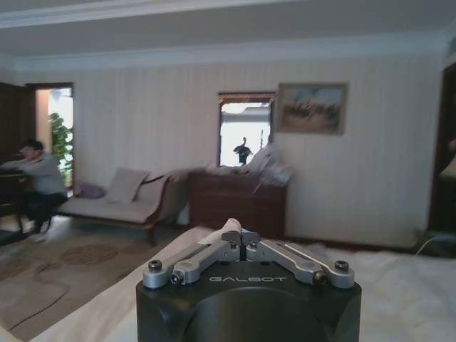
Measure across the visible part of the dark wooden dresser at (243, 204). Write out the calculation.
Real span ≈ 111.6 cm
Edges: (189, 201), (285, 208)
Apparent span = √((285 - 189)² + (208 - 201)²) = 96 px
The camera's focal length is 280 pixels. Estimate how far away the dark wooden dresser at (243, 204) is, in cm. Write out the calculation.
Distance = focal length · real span / apparent span = 280 · 111.6 / 96 = 325.5 cm
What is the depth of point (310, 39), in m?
3.29
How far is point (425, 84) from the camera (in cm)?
305.3
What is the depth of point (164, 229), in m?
3.86
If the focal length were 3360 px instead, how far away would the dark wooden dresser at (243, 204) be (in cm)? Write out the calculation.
Distance = focal length · real span / apparent span = 3360 · 111.6 / 96 = 3906.0 cm
